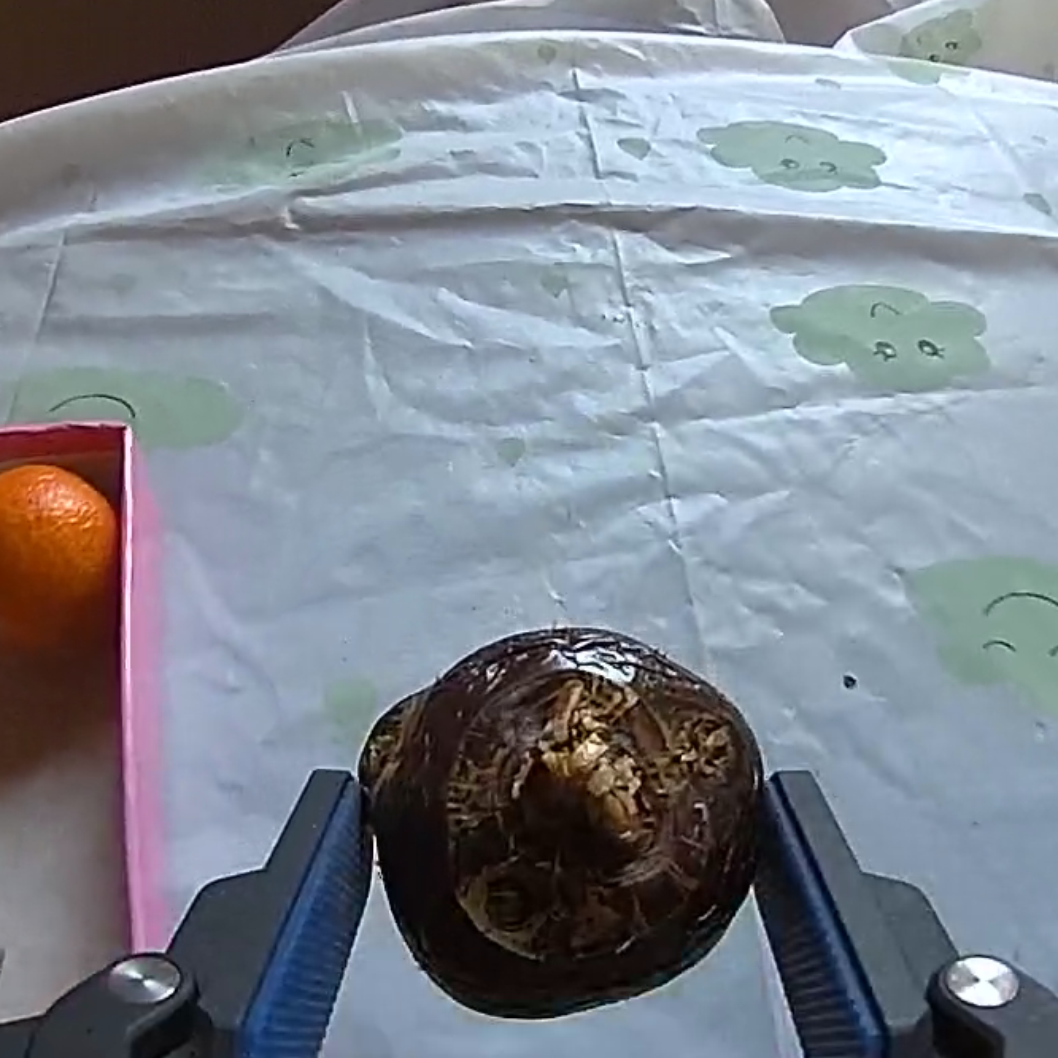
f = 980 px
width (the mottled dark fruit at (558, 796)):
1.8 inches
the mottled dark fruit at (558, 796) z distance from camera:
4.0 inches
